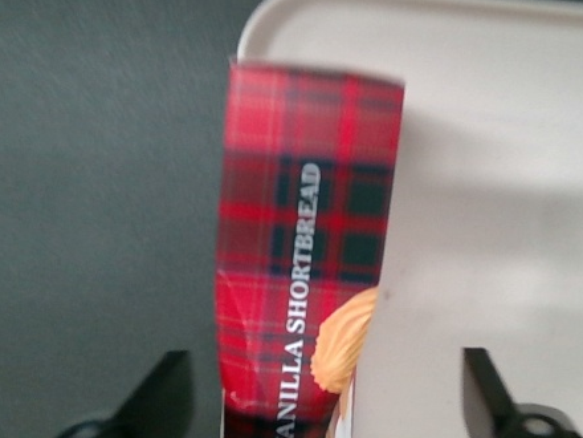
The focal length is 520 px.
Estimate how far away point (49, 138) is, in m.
0.21
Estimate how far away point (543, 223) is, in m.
0.23
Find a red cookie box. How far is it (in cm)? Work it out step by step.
Position in the image: (310, 266)
Edge pixels: (214, 280), (357, 294)
Span in pixels = √((357 − 214)² + (294 − 280)²) = 144 px
Physical span ≈ 3.1 cm
Depth = focal length × physical span ÷ span in pixels = 520 × 3.1 ÷ 144 = 11.2 cm
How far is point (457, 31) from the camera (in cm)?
21.9
